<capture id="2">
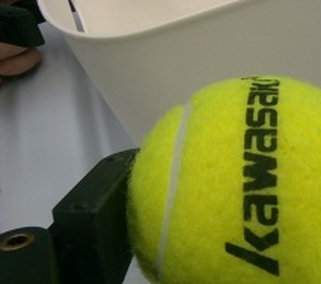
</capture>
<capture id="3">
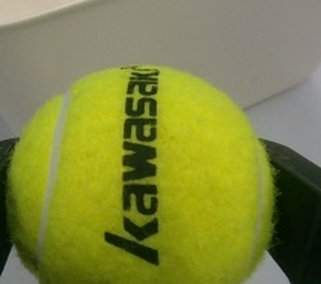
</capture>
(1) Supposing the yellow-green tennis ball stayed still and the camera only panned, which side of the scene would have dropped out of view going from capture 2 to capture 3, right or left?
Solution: left
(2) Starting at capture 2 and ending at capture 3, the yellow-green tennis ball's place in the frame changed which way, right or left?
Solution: left
